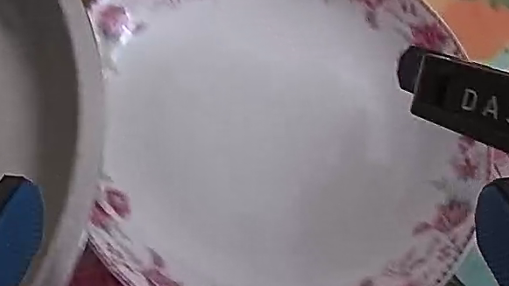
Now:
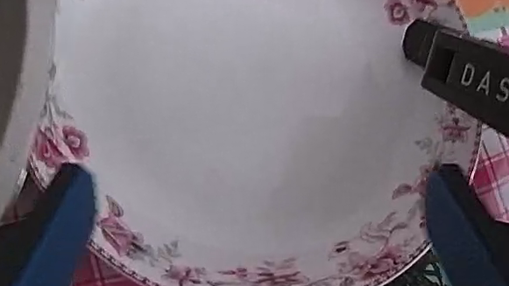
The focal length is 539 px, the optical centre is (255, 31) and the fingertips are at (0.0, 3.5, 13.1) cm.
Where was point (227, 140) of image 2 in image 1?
[262, 192]
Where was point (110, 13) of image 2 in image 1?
[144, 83]
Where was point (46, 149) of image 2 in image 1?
[95, 210]
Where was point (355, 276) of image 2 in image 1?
out of view
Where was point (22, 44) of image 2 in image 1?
[76, 114]
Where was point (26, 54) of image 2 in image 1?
[81, 124]
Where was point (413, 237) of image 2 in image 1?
[431, 270]
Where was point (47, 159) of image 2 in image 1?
[95, 220]
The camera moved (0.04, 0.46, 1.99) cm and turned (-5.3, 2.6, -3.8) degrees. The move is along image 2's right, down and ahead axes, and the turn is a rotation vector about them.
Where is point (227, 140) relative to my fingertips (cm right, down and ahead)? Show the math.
Same point in image 1: (262, 192)
Lens distortion: small
With the camera's turn undone = (262, 192) rotated by (5.3, -2.6, 3.8) degrees = (229, 138)
Shift in x = 229 - 227 = 2 px, too small to triangulate
Depth ≈ 19.6 cm
Right of the camera = (x - centre x) × depth / focal length = (227 - 255) × 19.6 / 539 = -1.0 cm
Down from the camera = (y - centre y) × depth / focal length = (140 - 31) × 19.6 / 539 = 4.0 cm
From the fingertips = (right, down, depth) - fingertips = (-1.0, 4.0, 19.6) - (0.0, 3.5, 13.1) = (-1.0, 0.5, 6.5) cm
Between the fingers? no
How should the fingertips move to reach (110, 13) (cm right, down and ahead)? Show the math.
Same point in image 1: (144, 83)
Lens distortion: too large to triangulate
Depth ≈ 20.3 cm
Right of the camera = (x - centre x) × depth / focal length = (110 - 255) × 20.3 / 539 = -5.5 cm
Down from the camera = (y - centre y) × depth / focal length = (13 - 31) × 20.3 / 539 = -0.7 cm
From the fingertips = (right, down, depth) - fingertips = (-5.5, -0.7, 20.3) - (0.0, 3.5, 13.1) = (-5.5, -4.2, 7.2) cm
Between the fingers? no
